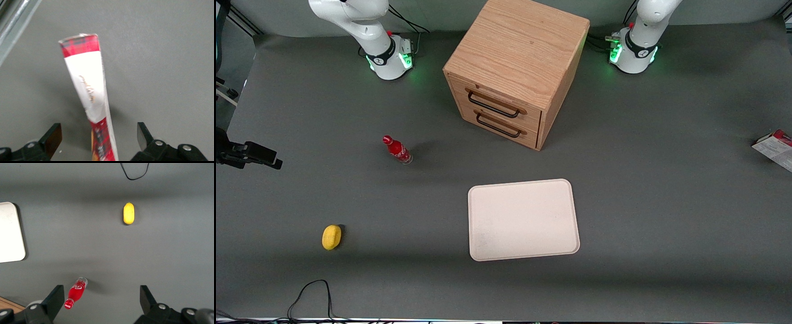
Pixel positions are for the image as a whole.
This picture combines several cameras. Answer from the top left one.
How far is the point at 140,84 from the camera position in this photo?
0.246m

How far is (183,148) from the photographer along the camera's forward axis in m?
0.095

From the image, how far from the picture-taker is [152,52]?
0.780 ft

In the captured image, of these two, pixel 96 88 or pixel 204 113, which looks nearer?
pixel 96 88

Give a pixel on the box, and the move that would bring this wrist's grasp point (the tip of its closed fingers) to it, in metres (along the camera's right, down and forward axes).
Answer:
(87,93), offset (-0.009, -0.040, -0.026)

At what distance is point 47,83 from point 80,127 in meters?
0.108

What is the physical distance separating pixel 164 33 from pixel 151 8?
48 mm

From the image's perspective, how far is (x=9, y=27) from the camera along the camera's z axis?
22.8 cm

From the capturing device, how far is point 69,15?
0.227 metres

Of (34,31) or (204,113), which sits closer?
(34,31)

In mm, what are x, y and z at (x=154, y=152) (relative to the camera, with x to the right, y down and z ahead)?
(33, 50, 92)

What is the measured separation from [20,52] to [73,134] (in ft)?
0.606

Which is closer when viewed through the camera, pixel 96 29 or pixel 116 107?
pixel 96 29

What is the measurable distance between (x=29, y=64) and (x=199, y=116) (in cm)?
34.4

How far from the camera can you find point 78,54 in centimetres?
13.2

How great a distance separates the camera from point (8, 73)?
9.48 inches

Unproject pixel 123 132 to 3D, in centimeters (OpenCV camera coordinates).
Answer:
(3.2, 10.1, 26.0)

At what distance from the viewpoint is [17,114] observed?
0.831ft
